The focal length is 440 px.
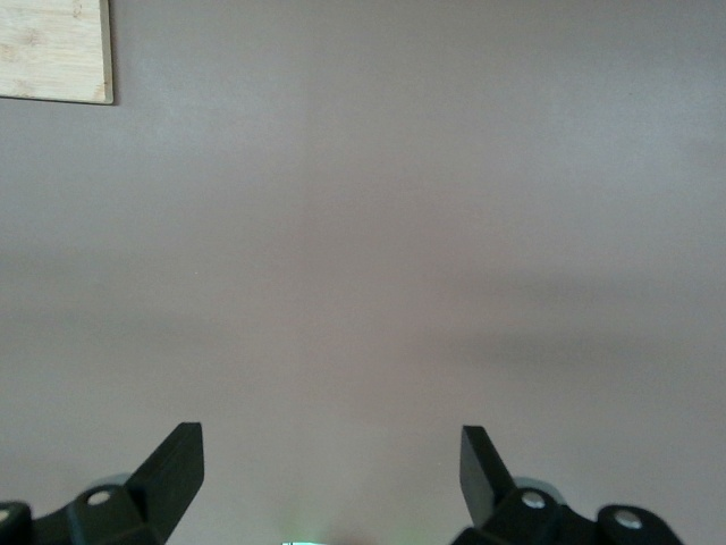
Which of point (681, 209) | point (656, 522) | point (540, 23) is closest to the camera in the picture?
point (656, 522)

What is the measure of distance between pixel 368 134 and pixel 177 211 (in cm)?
26.1

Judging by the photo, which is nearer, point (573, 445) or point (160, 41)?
point (160, 41)

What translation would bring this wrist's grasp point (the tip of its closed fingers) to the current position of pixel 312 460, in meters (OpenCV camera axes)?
(-0.067, 0.211, 0.472)

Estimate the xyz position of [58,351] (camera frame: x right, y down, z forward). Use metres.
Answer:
(-0.429, 0.108, 0.606)

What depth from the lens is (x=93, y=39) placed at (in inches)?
19.99

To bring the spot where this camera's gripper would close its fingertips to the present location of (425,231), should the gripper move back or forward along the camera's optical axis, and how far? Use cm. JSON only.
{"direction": "forward", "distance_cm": 39.5}

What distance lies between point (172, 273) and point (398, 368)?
328mm

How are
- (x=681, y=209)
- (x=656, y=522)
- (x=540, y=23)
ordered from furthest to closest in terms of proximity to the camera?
(x=681, y=209), (x=540, y=23), (x=656, y=522)

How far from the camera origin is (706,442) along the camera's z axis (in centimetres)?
61.3

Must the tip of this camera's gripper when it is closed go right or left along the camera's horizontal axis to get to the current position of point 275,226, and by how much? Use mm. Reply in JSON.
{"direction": "left", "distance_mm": 105}

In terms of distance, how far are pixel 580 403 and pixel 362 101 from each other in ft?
1.63

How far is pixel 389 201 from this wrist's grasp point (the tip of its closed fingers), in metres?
0.42

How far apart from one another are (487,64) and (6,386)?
0.78m

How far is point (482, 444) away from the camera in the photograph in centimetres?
13.1

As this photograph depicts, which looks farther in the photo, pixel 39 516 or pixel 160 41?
pixel 39 516

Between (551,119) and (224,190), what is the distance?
1.350ft

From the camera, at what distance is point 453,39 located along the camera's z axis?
50.8cm

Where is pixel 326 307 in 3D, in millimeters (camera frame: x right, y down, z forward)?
(-53, 43, 584)

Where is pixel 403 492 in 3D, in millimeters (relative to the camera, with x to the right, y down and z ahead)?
(55, 321, 644)

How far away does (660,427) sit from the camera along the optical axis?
610 millimetres

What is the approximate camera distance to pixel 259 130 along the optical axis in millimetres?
536

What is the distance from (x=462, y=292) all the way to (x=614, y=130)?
0.880ft

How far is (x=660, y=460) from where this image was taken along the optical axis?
62.1 centimetres

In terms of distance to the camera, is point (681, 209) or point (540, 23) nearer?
point (540, 23)

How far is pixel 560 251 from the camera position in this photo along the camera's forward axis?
22.05 inches

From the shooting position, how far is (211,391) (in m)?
0.61
